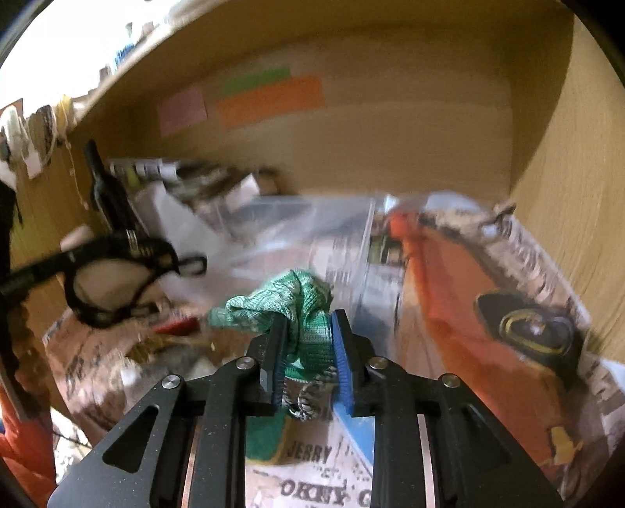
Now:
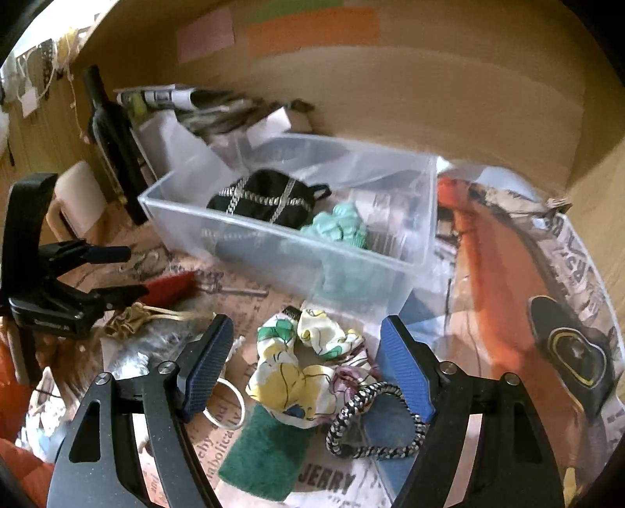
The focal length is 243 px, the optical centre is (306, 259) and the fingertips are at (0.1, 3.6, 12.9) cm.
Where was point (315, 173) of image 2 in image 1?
[283, 228]
